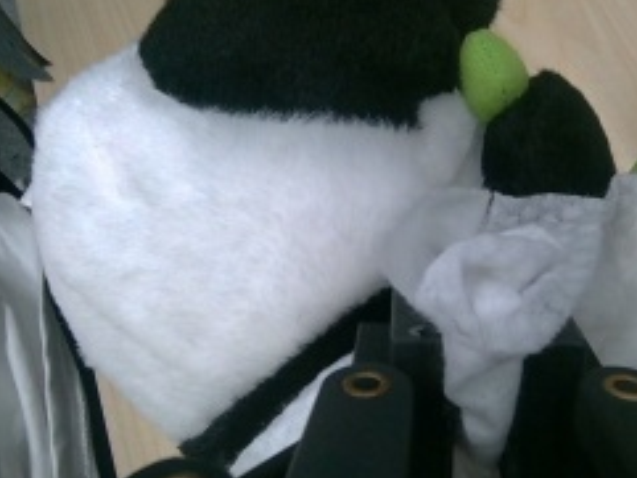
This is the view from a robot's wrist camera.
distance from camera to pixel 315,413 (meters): 0.067
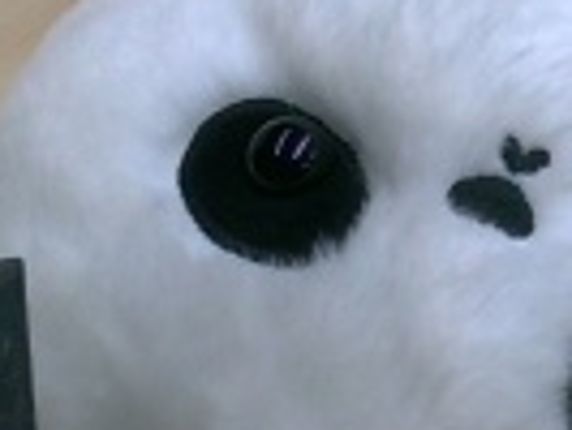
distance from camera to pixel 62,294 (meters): 0.094
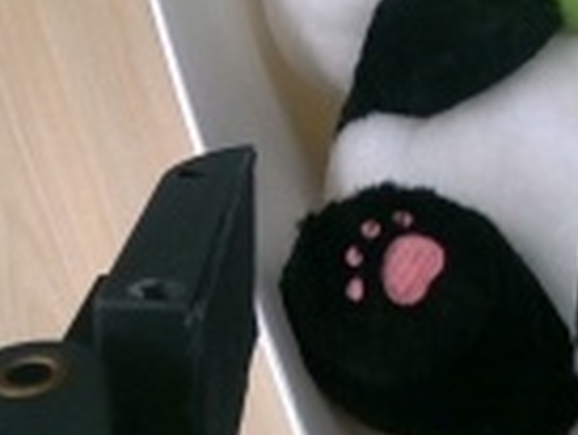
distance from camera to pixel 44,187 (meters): 0.372
